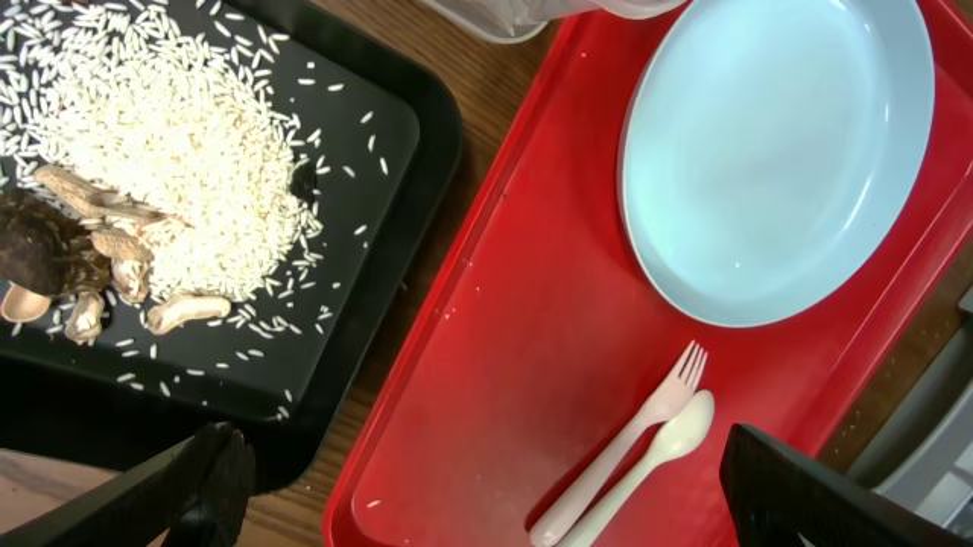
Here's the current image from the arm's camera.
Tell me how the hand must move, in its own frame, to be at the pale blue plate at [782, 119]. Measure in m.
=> Shift 0.156 metres right, 0.032 metres up and 0.198 metres forward.
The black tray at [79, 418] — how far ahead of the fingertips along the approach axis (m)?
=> 0.079 metres ahead.
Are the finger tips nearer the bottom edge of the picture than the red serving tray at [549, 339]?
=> Yes.
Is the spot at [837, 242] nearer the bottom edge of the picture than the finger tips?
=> No.
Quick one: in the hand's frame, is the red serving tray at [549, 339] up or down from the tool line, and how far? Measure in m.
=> For the arm to point straight at the red serving tray at [549, 339], its up/down shift in the end effector's frame is 0.076 metres down.
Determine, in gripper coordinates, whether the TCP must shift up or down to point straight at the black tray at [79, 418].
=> To aim directly at the black tray at [79, 418], the end effector must shift, in its own frame, down.
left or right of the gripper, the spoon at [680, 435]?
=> Right, that's it.
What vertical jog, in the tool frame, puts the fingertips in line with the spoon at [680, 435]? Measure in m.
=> The TCP, moving up or down in the gripper's own frame to center on the spoon at [680, 435], needs to go 0.150 metres down.
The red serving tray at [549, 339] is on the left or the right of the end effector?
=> That's right.
